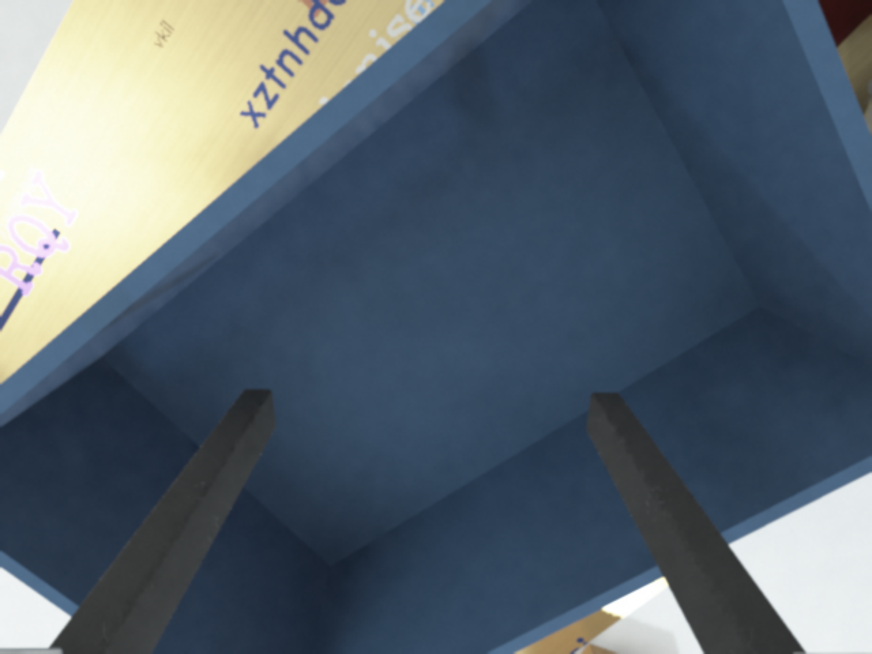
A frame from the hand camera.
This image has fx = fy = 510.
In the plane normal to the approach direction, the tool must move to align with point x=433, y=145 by 0.0 inches right and 2.6 inches up.
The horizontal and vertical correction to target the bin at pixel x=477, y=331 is 0.6 inches right and 0.2 inches up.
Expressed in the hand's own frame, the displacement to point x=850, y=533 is 7.1 inches right, 3.6 inches down and 2.1 inches forward.
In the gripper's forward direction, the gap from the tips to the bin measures 1.9 inches.
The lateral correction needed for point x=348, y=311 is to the left.
